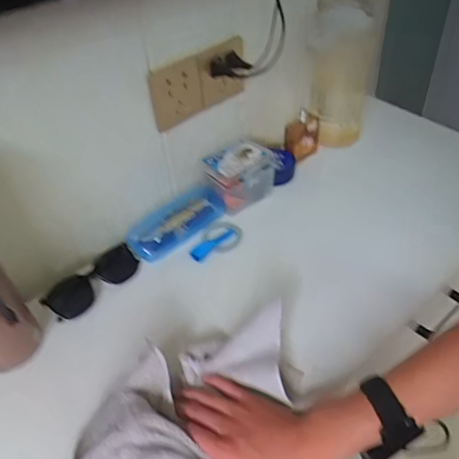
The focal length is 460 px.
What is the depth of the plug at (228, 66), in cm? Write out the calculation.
Edges: (209, 65), (252, 65)
Real span ≈ 6.3 cm
Span in the image = 252 - 209 = 43 px
Depth = focal length * real span / span in the image = 460 * 6.3 / 43 = 67.4 cm
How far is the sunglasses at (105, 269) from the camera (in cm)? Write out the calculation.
Edges: (52, 311), (131, 253)
Real span ≈ 13.9 cm
Span in the image = sqrt((131 - 52)^2 + (311 - 253)^2) = 98 px
Depth = focal length * real span / span in the image = 460 * 13.9 / 98 = 65.2 cm
